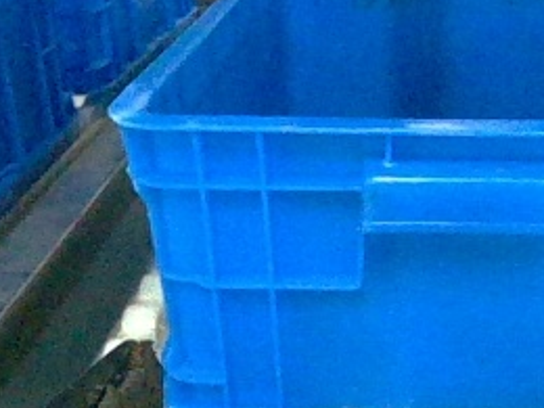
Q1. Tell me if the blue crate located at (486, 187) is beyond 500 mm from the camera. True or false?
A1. false

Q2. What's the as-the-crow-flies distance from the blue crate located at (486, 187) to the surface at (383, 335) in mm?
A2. 94

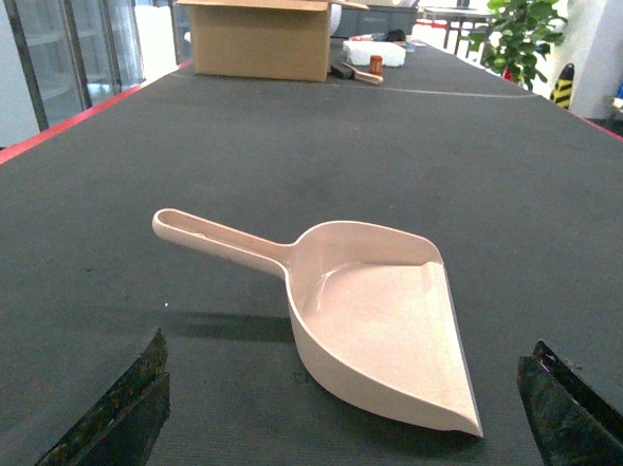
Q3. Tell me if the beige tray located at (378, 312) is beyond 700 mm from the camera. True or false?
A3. false

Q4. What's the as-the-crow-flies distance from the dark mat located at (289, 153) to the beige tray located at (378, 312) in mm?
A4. 472

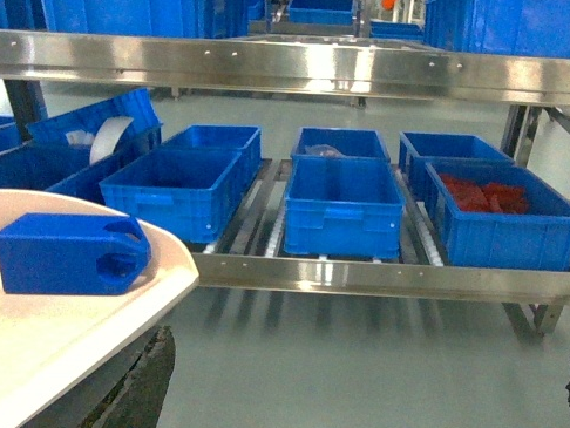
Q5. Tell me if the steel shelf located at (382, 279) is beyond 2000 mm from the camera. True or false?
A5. false

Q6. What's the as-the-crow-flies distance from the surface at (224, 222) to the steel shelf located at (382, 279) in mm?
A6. 524

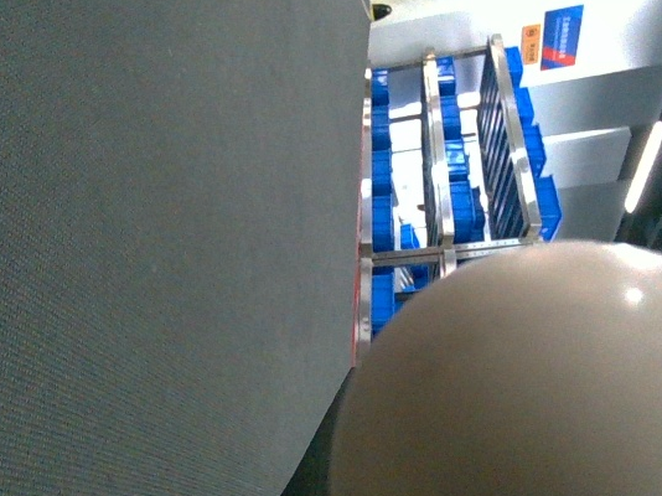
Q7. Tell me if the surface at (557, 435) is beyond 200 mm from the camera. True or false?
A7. false

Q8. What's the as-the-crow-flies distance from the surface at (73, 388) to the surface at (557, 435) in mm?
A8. 224

